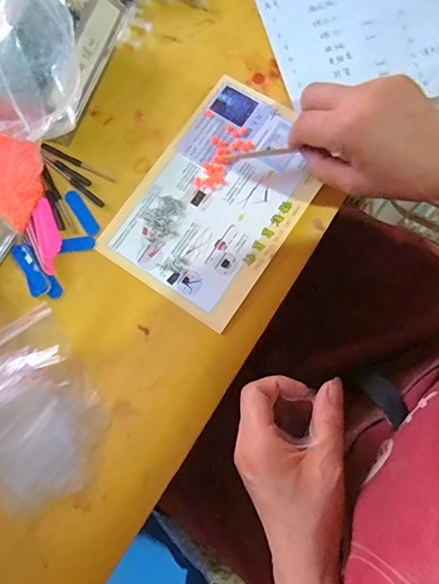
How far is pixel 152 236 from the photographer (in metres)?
0.397

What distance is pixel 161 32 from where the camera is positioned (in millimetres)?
441

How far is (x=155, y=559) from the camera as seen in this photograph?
742 mm

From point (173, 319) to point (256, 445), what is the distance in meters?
0.126

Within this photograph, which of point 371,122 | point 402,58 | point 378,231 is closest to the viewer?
point 371,122

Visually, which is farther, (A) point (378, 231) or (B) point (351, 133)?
(A) point (378, 231)

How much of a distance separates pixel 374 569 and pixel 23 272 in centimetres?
34.4

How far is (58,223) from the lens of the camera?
0.402 m

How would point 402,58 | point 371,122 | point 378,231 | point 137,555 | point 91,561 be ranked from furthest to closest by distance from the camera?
1. point 137,555
2. point 378,231
3. point 402,58
4. point 91,561
5. point 371,122

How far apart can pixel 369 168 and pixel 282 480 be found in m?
0.229

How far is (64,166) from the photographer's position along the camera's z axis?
1.358 feet

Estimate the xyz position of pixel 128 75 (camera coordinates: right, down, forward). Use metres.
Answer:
(-0.087, -0.209, 0.430)

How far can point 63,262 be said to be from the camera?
1.290 ft

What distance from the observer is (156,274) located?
0.390m

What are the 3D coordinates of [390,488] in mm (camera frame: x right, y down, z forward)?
(113, 130, 295)

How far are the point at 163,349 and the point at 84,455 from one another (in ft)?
0.347

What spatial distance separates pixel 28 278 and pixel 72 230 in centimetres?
5.6

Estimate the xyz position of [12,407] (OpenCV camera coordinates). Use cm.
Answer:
(-16.8, 9.4, 36.1)

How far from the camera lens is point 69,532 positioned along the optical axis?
353 mm

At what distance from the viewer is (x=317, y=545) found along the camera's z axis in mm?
295

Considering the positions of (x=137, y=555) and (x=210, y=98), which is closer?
(x=210, y=98)

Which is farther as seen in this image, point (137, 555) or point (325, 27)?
point (137, 555)

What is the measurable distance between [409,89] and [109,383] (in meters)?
0.324
